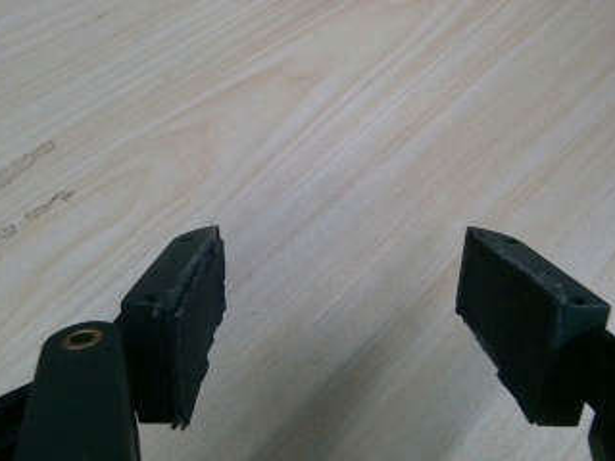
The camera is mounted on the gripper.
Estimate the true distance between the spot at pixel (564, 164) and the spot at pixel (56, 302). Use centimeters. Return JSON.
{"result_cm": 19.5}
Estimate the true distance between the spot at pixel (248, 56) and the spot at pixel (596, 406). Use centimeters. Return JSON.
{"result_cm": 18.1}
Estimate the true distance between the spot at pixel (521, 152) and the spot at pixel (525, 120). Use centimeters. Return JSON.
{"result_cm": 1.8}
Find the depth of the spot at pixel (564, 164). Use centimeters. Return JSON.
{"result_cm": 16.4}
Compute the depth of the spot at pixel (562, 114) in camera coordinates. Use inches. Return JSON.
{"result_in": 6.9}
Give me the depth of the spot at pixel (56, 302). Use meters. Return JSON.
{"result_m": 0.140}
